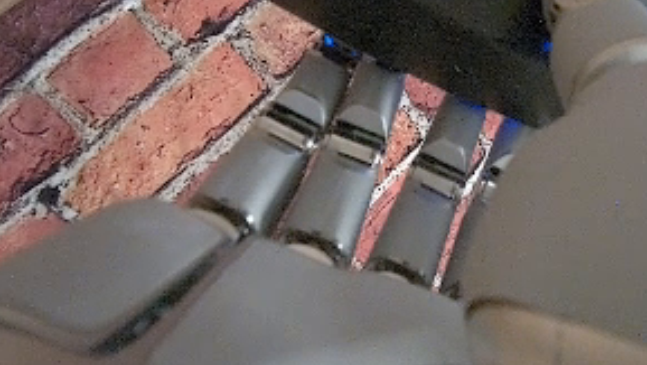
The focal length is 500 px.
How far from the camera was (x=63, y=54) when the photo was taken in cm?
47.0

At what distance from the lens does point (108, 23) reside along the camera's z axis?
0.472 metres

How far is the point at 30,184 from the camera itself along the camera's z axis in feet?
1.563

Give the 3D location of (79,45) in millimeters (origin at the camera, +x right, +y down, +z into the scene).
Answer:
(-196, -108, 470)

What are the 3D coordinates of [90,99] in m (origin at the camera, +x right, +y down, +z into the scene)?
(-0.188, -0.067, 0.474)

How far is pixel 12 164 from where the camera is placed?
47.3cm

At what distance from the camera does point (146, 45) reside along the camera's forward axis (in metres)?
0.475

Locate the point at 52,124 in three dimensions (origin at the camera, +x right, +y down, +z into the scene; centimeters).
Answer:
(-21.5, -4.7, 47.5)

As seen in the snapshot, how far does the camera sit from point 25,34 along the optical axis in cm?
46.3

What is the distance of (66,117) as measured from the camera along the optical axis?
476 millimetres

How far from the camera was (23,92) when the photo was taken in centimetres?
47.0

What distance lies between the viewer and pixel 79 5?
466mm
